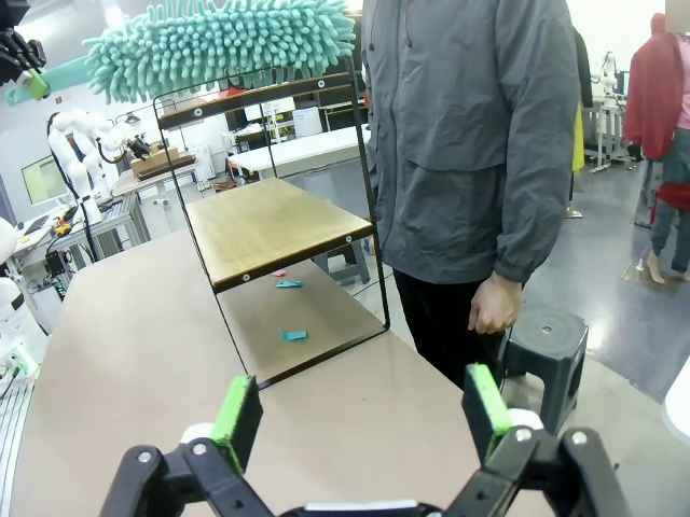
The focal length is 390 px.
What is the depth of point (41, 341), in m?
0.80
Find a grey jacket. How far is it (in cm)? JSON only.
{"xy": [474, 162], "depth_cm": 53.8}
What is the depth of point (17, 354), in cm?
73.2
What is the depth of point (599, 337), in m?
1.37
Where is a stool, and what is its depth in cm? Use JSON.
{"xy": [544, 345], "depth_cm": 103.1}
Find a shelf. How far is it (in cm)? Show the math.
Location: (275, 221)
Opposite edges: (198, 250), (329, 202)
Size in pixels = sqrt((329 - 198)^2 + (250 - 202)^2) = 140 px
True size: about 20.0 cm
Distance = focal length * true size / size in pixels = 390 * 20.0 / 140 = 55.7 cm
